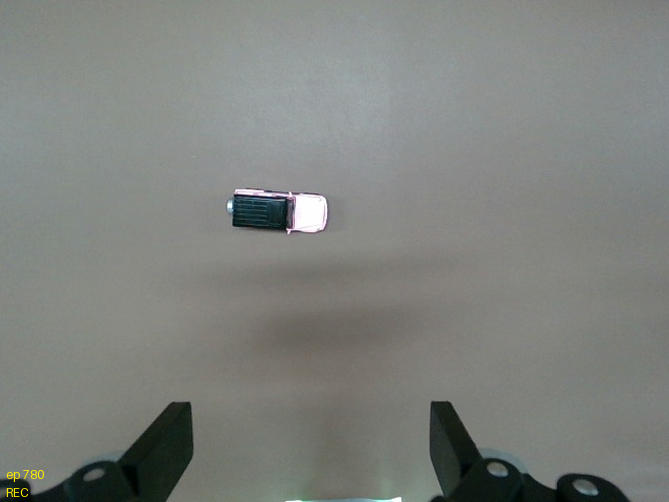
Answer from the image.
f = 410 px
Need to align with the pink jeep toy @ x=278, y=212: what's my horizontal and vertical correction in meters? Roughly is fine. 0.07 meters to the left; 0.09 meters up
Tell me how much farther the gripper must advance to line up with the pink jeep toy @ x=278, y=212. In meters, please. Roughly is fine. 0.37 meters
